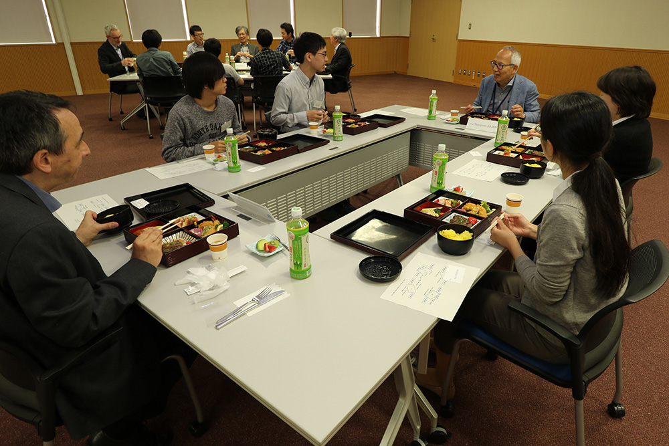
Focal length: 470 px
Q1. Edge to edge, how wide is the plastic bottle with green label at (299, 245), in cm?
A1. I'd estimate 5.5 cm.

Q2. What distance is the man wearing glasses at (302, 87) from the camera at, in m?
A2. It's 2.933 m away.

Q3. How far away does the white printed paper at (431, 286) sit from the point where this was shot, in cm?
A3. I'd estimate 128.9 cm.

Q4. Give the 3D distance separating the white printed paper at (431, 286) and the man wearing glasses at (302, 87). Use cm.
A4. Close to 199.2 cm.

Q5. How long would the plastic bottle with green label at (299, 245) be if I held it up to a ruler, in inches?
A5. Around 7.6 in, longest side.

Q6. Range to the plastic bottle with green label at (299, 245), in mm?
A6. About 1277 mm.

